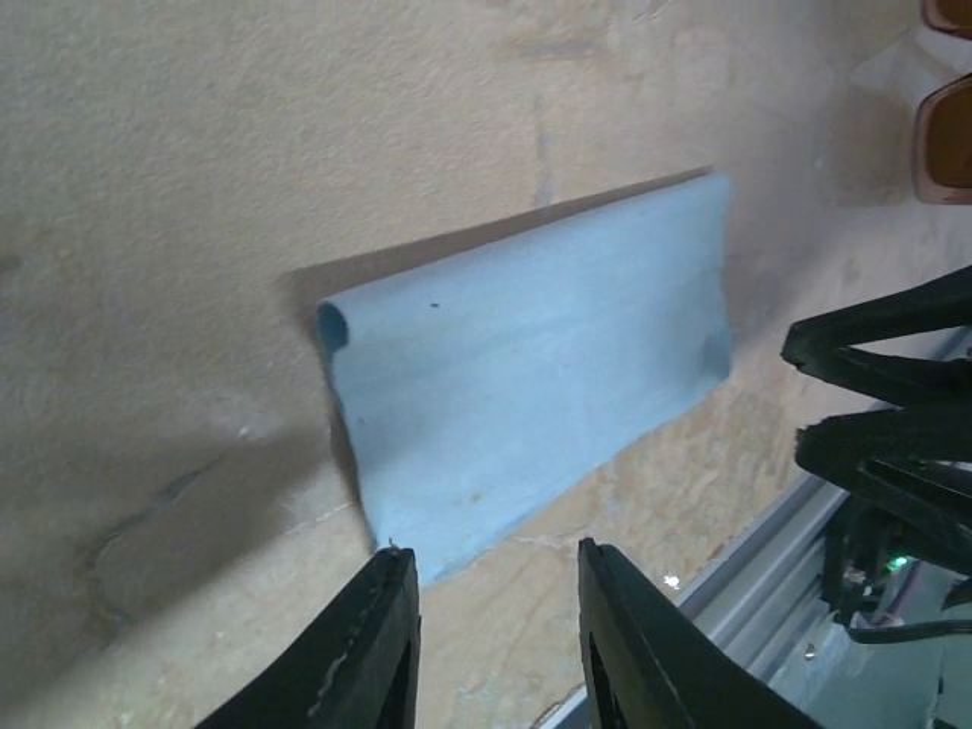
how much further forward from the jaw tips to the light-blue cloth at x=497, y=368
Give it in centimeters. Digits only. 4.9
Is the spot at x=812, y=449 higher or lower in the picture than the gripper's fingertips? higher
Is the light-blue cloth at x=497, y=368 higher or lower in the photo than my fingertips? higher
